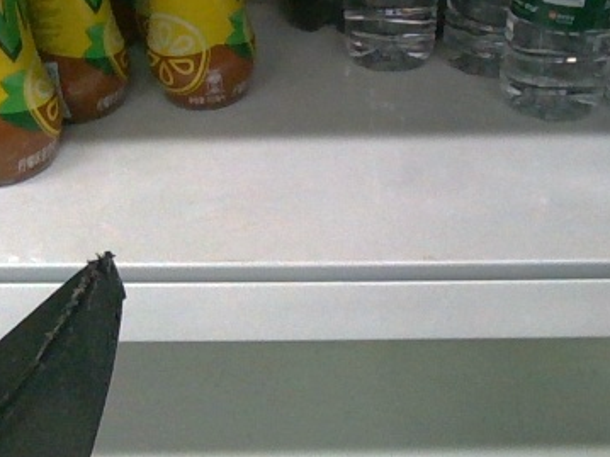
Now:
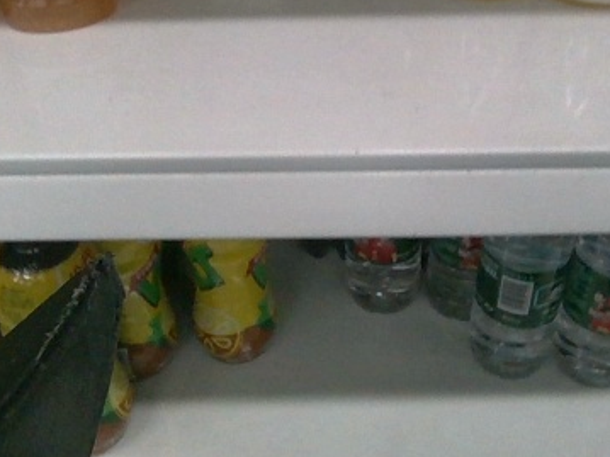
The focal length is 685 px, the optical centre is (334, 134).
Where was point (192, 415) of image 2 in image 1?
[141, 152]
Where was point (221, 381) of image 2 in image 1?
[182, 124]
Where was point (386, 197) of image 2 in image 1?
out of view
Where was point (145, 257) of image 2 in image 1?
out of view
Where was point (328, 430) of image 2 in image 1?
[321, 165]
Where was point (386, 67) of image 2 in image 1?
out of view
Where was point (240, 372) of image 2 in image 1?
[206, 117]
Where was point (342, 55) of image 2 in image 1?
out of view
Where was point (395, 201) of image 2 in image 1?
out of view
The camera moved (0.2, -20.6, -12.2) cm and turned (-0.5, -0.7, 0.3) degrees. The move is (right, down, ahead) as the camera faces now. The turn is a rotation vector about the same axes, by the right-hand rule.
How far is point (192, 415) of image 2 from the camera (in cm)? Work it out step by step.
In image 1: (141, 152)
Lens distortion: small
With the camera's turn undone = (141, 152) rotated by (0.5, 0.7, -0.3) degrees = (150, 147)
Parallax in y = 147 - 415 = -268 px
Pixels from centre = 147 - 134 = 13 px
Depth = (focal length * move down - pixels from centre * move ahead) / parallax = (685 * (-20.6) - 13 * (-12.2)) / (-268) = (-14111 - (-158.6)) / (-268) = -13952.4 / (-268) = 52.1 cm
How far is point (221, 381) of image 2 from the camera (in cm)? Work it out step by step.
In image 1: (182, 124)
Lens distortion: small
With the camera's turn undone = (182, 124) rotated by (0.5, 0.7, -0.3) degrees = (191, 119)
Parallax in y = 119 - 381 = -262 px
Pixels from centre = 119 - 134 = -15 px
Depth = (focal length * move down - pixels from centre * move ahead) / parallax = (685 * (-20.6) - (-15) * (-12.2)) / (-262) = (-14111 - 183) / (-262) = -14294 / (-262) = 54.6 cm
